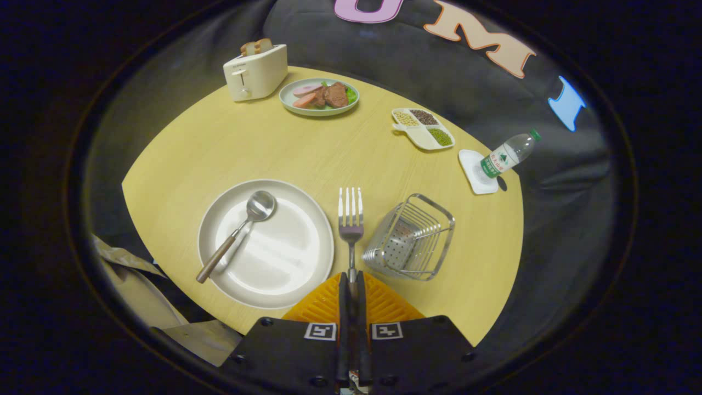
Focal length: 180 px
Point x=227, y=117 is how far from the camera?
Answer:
Roughly 0.332 m from the viewpoint.
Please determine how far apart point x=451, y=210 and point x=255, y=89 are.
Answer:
The distance is about 0.570 m.
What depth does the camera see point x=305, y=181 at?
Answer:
About 0.302 m.
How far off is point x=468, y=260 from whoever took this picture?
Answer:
That's 0.300 m.
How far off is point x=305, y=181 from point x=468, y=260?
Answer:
Best guess: 0.366 m.
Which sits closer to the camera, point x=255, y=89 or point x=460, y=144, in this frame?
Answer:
Point x=255, y=89 is closer.
